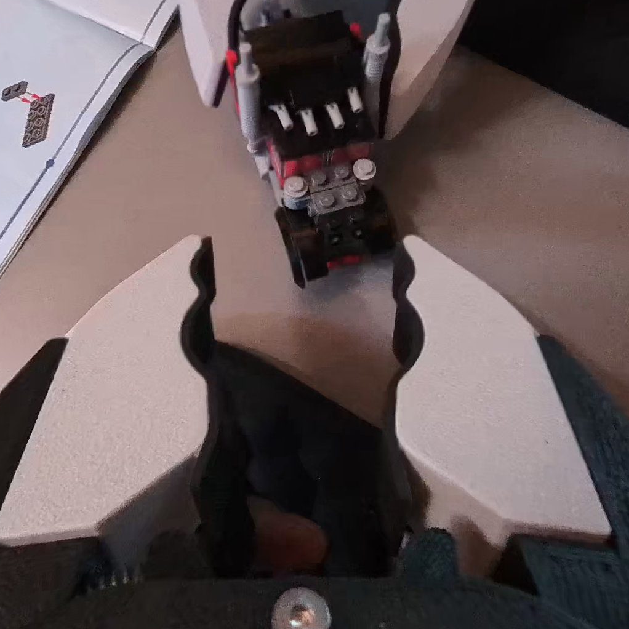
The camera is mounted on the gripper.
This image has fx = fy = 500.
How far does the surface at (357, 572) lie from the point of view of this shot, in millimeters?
Roughly 147 millimeters.
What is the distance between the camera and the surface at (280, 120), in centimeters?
The camera is 14.8 centimeters from the surface at (280, 120).
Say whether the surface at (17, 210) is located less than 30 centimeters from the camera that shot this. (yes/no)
yes
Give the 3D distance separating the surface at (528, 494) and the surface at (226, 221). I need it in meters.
They're about 0.149 meters apart.
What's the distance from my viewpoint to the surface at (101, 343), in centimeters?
9.0 centimeters or so.
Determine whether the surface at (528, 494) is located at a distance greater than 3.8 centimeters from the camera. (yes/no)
yes
